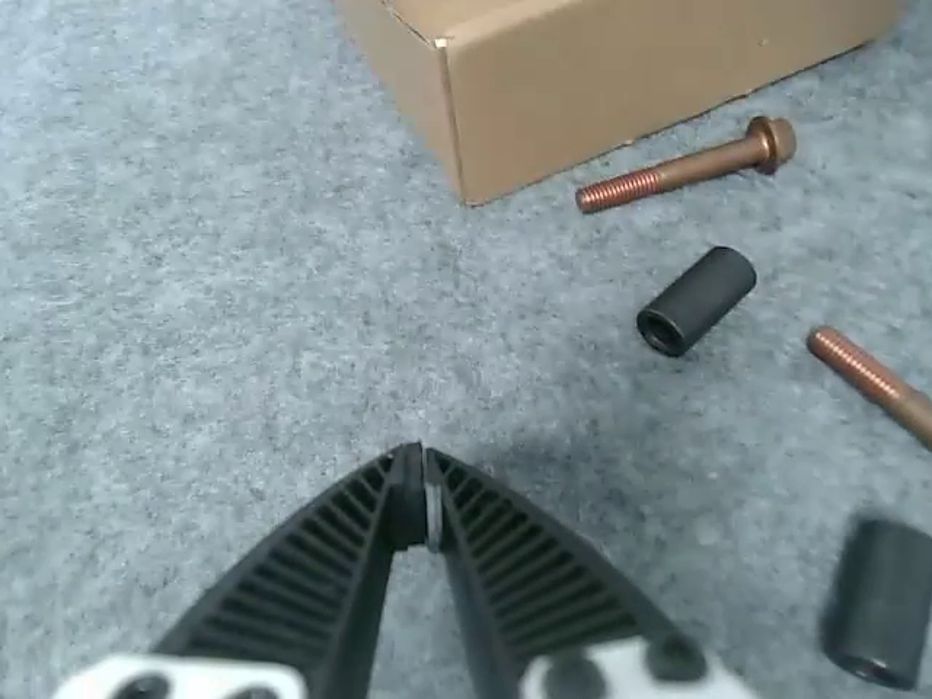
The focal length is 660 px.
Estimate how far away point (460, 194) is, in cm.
23.3
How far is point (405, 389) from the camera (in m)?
0.20
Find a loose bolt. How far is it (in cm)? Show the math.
Position in the image: (685, 168)
Endpoints: (606, 209), (794, 132)
Size in the image = √((794 - 606)² + (209 - 132)²) = 203 px
Physical size ≈ 6.7 cm
Distance from the camera = focal length · physical size / size in the image = 660 · 6.7 / 203 = 21.8 cm
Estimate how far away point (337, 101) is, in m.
0.27
